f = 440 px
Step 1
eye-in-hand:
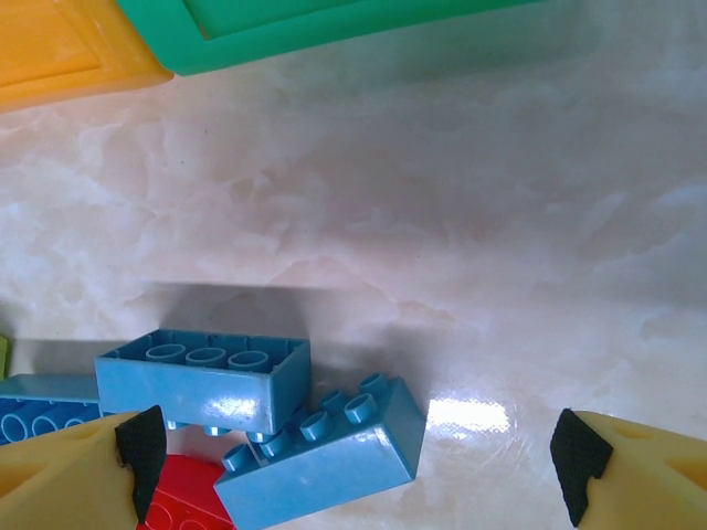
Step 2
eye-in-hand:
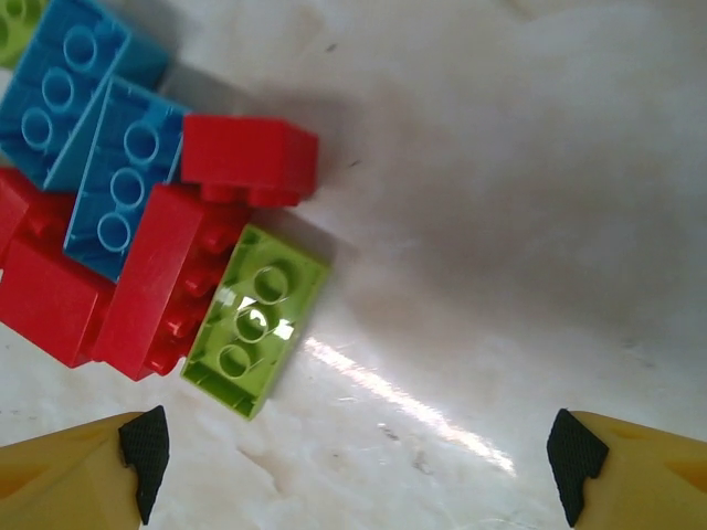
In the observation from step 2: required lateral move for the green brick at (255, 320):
left
